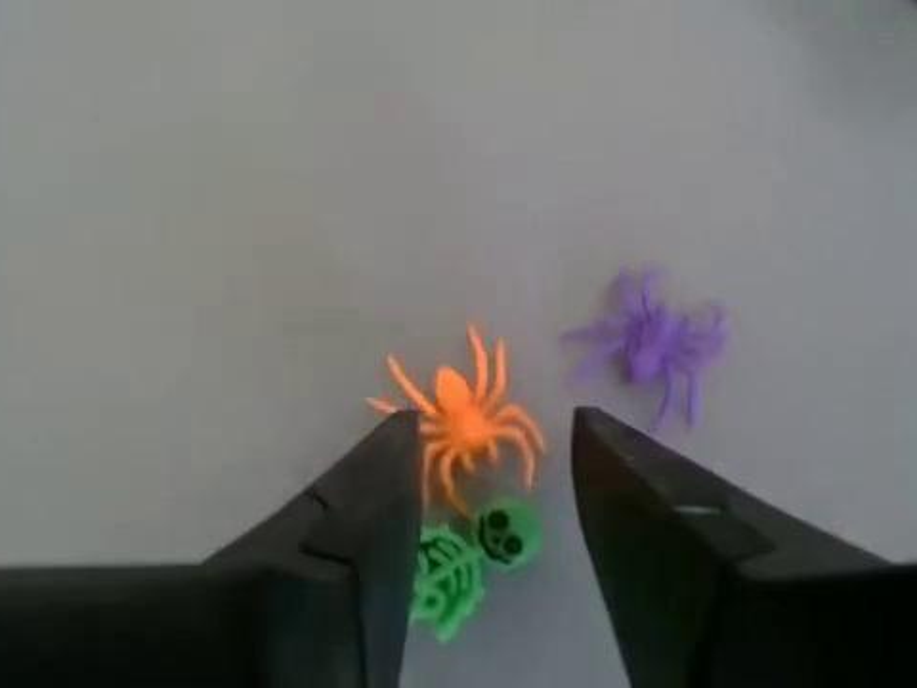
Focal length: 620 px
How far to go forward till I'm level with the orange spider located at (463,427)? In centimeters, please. Approximately 1.1 centimetres
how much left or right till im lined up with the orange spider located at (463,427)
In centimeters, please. Left: 0.5 centimetres
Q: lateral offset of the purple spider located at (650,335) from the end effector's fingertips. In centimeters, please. Right: 3.4 centimetres
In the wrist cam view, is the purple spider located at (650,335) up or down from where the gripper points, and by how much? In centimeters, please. Up: 1.2 centimetres
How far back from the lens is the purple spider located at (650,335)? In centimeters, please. Approximately 12.8 centimetres
